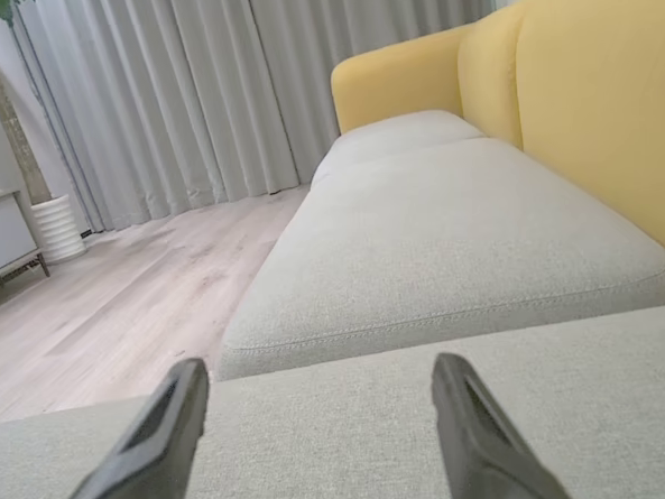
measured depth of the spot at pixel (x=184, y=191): 3.89 metres
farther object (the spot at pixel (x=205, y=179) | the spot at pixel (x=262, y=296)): the spot at pixel (x=205, y=179)
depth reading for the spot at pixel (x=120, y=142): 3.82 metres
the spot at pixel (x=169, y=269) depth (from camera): 2.45 metres
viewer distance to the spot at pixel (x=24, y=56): 3.67 metres
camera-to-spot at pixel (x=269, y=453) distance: 0.33 metres
